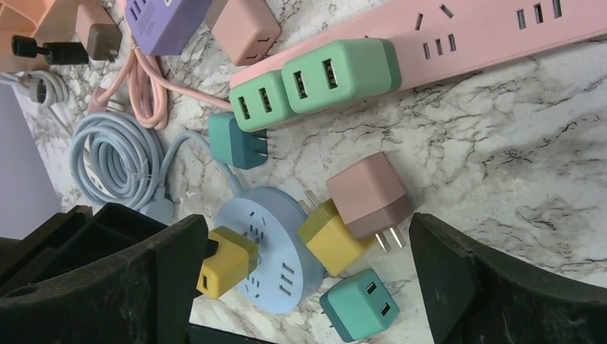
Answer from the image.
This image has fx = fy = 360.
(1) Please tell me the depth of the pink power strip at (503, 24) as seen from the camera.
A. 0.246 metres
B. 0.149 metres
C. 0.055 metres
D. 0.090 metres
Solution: B
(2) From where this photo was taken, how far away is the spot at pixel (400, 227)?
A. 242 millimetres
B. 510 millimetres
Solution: A
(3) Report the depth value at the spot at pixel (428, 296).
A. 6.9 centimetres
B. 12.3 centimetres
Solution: B
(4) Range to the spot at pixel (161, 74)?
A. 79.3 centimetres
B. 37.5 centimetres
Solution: B
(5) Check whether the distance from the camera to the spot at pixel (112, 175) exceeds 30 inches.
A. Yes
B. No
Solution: B
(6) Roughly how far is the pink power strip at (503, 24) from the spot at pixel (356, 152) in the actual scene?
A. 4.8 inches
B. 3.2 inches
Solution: A
